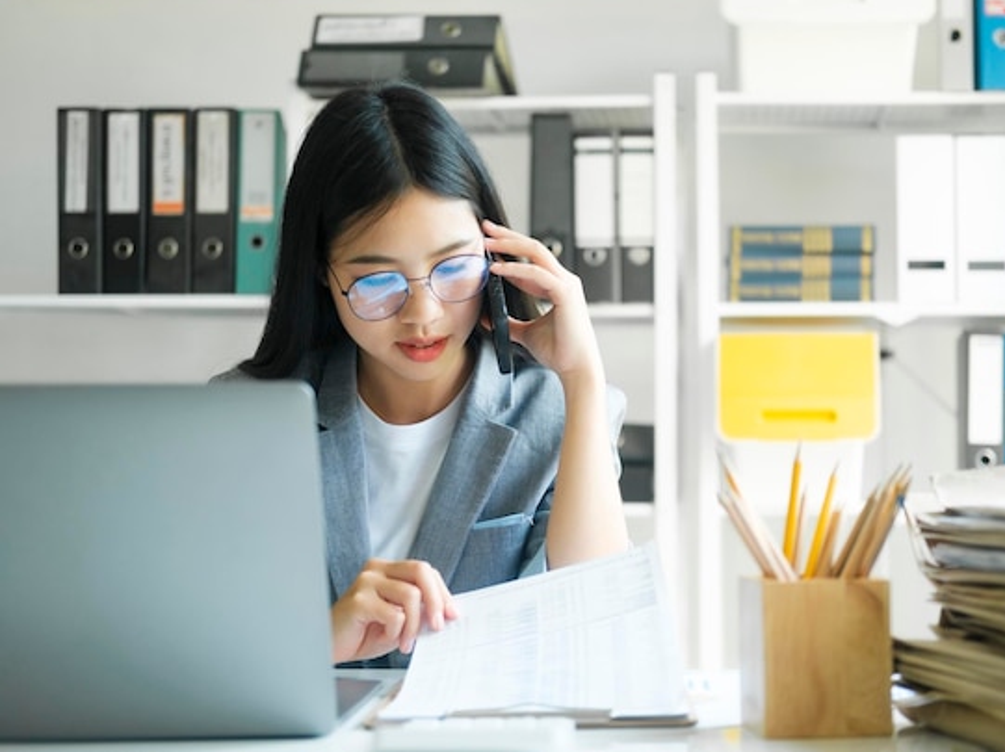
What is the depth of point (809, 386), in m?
2.383
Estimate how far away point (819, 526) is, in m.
0.842
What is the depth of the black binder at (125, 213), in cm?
255.3
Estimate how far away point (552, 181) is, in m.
2.486
